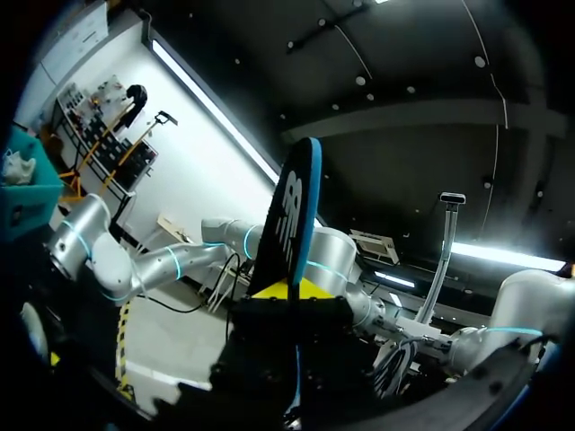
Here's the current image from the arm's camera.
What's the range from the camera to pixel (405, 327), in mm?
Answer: 452 millimetres
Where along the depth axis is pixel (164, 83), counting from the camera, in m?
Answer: 2.013 metres
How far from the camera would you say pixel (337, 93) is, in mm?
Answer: 2053 millimetres
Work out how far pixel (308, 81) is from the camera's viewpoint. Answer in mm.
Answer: 2109 millimetres
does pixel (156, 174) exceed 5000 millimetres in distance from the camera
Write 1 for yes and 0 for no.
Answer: 0
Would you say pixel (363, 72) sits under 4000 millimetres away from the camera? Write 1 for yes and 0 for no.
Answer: 1
